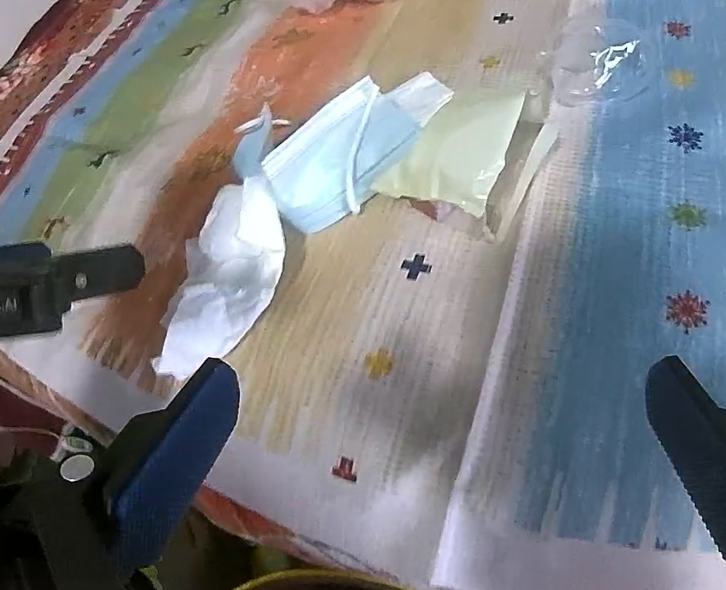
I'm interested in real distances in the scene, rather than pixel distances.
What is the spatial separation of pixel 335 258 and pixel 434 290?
0.064 m

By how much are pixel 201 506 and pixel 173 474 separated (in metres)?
0.238

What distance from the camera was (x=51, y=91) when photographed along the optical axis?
591 mm

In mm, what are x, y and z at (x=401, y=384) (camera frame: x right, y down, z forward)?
(18, 44, 244)

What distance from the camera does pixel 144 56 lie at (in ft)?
1.745

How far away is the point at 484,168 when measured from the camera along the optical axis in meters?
0.229

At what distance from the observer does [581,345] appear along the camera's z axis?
0.721 feet

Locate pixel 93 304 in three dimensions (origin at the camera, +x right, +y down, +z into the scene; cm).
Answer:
(-20.8, 1.4, 35.2)

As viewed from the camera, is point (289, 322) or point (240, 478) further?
point (289, 322)

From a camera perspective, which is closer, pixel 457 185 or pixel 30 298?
pixel 30 298

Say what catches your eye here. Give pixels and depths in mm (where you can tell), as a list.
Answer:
- clear plastic cup (600,64)
- tissue (231,269): 287 mm

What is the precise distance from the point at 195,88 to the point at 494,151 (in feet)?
1.110

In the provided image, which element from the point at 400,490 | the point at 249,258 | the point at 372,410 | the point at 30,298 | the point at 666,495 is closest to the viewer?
the point at 30,298

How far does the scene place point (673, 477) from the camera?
0.178 meters

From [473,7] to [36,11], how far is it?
0.951 meters

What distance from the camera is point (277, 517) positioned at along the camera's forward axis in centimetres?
24.5

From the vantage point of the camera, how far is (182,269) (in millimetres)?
332

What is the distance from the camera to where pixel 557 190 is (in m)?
0.265
